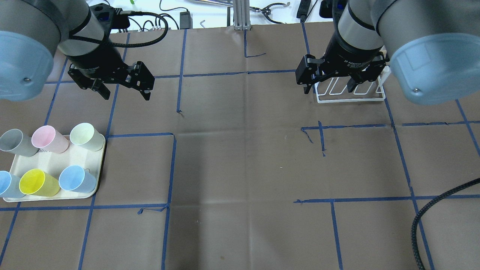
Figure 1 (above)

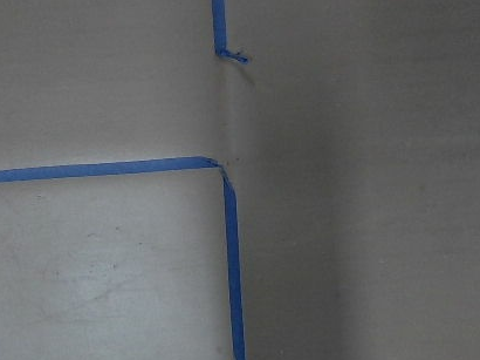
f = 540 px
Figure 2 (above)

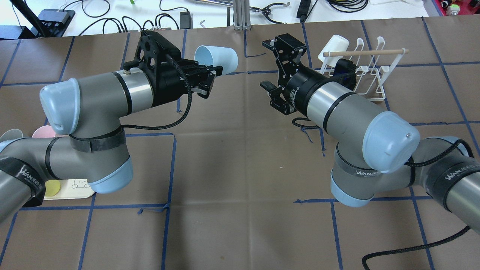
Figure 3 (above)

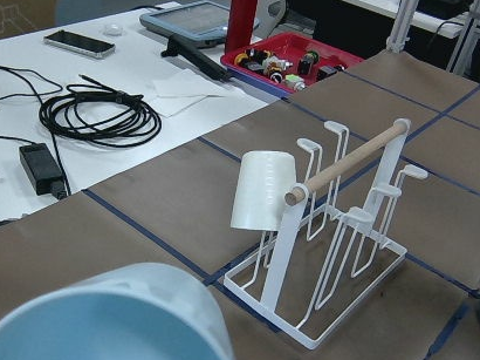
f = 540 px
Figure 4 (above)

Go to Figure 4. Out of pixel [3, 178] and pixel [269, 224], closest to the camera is pixel [269, 224].
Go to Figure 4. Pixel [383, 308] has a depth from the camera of 64.6 cm.
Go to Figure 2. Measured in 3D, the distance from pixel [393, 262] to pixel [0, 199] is 33.4 cm.
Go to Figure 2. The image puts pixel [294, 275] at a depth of 46.1 cm.
